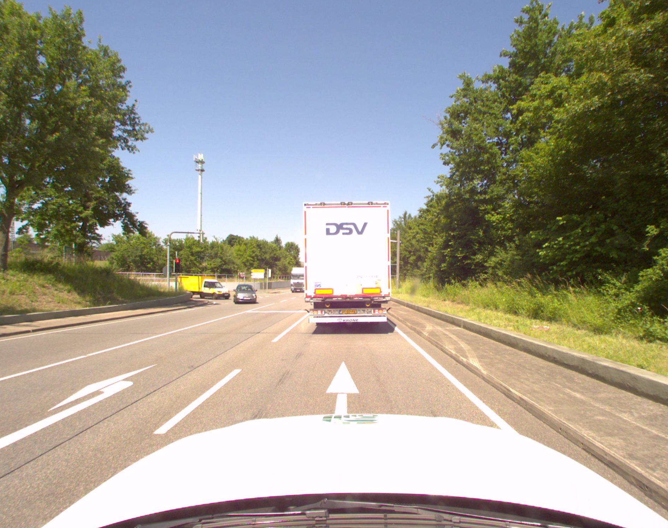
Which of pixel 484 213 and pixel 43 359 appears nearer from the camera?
pixel 43 359

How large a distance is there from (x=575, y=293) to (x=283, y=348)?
8.07 meters

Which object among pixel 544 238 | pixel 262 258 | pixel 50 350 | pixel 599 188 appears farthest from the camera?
pixel 262 258

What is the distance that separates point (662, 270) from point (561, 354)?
2631mm

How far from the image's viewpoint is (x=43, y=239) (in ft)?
92.0

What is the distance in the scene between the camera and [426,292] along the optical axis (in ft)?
75.7

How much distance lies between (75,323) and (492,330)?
14297mm

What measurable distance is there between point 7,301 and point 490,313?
730 inches

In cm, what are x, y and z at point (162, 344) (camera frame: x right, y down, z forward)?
(-441, 207, 889)

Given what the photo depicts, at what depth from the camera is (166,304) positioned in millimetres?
21934

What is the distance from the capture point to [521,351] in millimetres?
6792

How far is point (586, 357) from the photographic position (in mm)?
4971

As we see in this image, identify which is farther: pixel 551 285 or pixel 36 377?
pixel 551 285

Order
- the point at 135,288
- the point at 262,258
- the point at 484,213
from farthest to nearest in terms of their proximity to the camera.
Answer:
the point at 262,258, the point at 135,288, the point at 484,213

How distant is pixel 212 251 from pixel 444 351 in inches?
2383

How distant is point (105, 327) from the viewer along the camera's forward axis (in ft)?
42.1

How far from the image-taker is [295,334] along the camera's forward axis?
10420 mm

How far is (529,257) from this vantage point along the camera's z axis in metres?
13.1

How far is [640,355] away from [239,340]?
8686 millimetres

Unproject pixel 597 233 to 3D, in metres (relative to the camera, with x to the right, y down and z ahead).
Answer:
(7.02, -0.79, 8.93)

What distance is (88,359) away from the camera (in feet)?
23.4

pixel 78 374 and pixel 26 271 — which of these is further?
pixel 26 271

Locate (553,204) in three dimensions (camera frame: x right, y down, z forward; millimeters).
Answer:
(7880, -2072, 12182)
